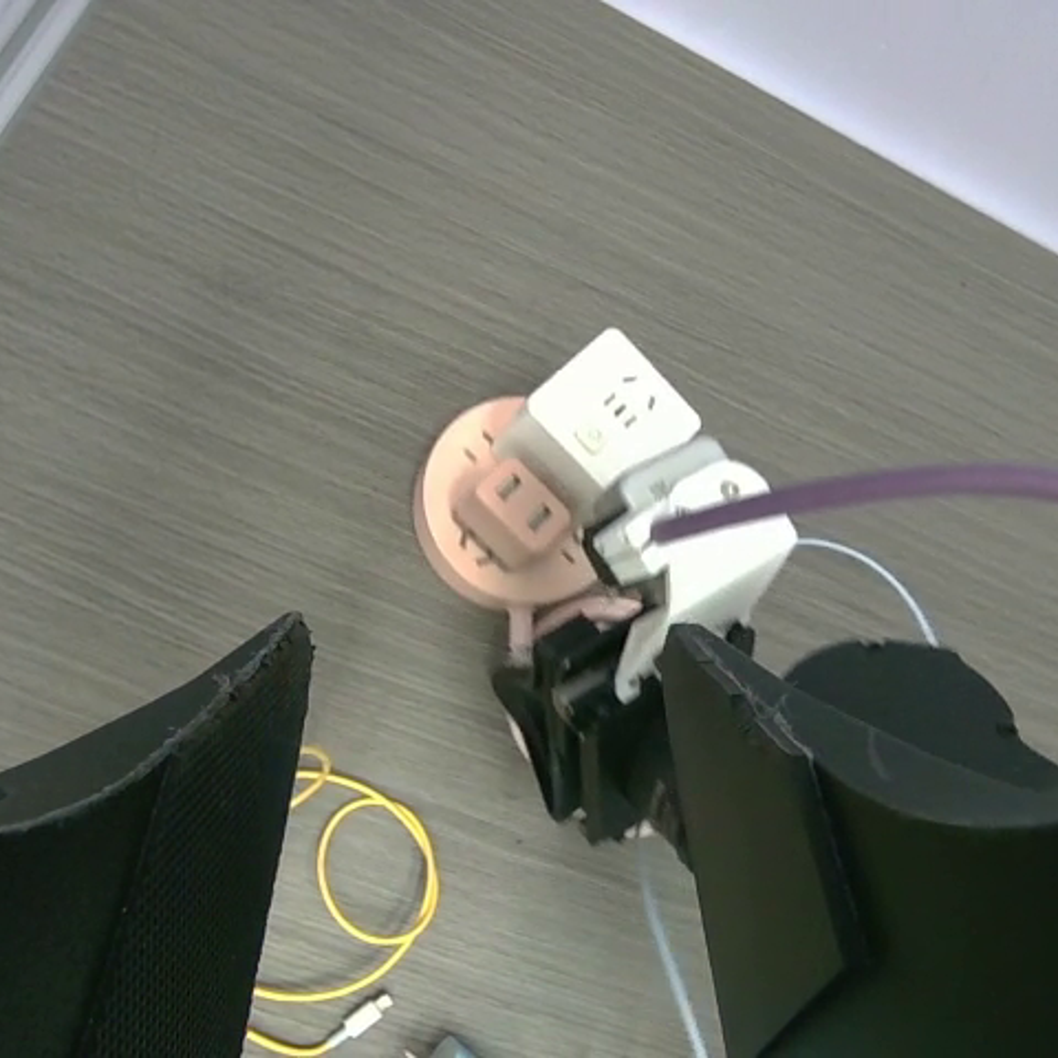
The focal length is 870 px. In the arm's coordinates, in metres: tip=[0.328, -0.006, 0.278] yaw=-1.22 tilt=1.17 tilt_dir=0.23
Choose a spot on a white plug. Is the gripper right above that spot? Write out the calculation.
White plug: at (587, 439)
Where the gripper would land: (348, 724)
Error right in the image: about 0.072 m
Error up in the image: about 0.099 m
Image right, in the arm's axes = (cos(yaw), sin(yaw)) = (cos(-1.22), sin(-1.22)) = (0.344, -0.939)
Image up, in the arm's axes = (-sin(yaw), cos(yaw)) = (0.939, 0.344)
Move = error right * image right + error up * image up = 0.072 * (0.344, -0.939) + 0.099 * (0.939, 0.344) = (0.118, -0.034) m
New position = tip + move = (0.328, -0.006) + (0.118, -0.034) = (0.446, -0.040) m
Distance to move = sqrt(0.118^2 + (-0.034)^2) = 0.123 m
Lined up (within 0.02 m)? 0.123 >= 0.02, so no
